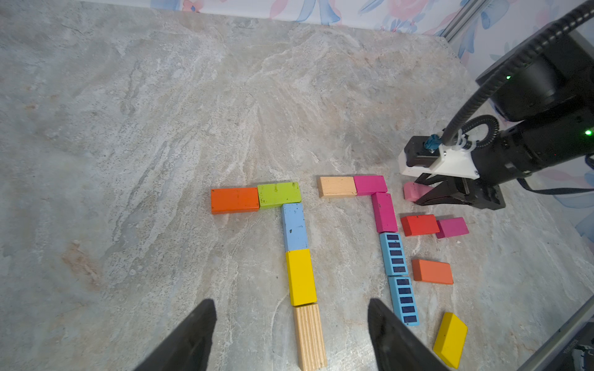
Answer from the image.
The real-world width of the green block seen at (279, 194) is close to 3 centimetres.
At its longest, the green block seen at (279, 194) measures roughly 6 centimetres.
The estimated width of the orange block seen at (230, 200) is 3 centimetres.
